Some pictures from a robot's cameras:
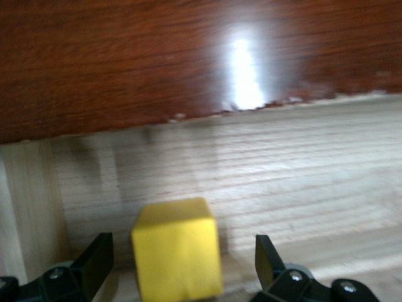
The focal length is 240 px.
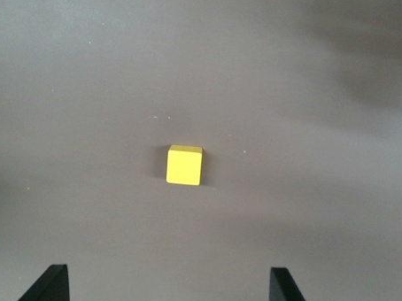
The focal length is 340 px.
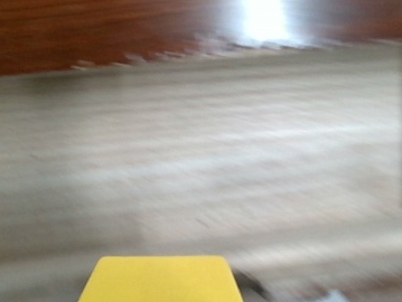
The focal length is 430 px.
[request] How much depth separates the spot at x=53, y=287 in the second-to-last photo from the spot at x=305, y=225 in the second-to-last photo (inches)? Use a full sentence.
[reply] The additional distance from the camera to the spot at x=305, y=225 in the second-to-last photo, beyond the spot at x=53, y=287 in the second-to-last photo, is 17.3 inches.
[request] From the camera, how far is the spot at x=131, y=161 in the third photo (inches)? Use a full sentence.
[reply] Seen from the camera, the spot at x=131, y=161 in the third photo lies at a depth of 10.8 inches.
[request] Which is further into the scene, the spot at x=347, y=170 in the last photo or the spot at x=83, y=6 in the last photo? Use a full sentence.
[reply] Of the spot at x=347, y=170 in the last photo and the spot at x=83, y=6 in the last photo, the camera is farther from the spot at x=347, y=170 in the last photo.
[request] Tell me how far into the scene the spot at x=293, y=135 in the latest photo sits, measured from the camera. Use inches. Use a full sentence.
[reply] The camera sees the spot at x=293, y=135 in the latest photo at a depth of 11.1 inches.
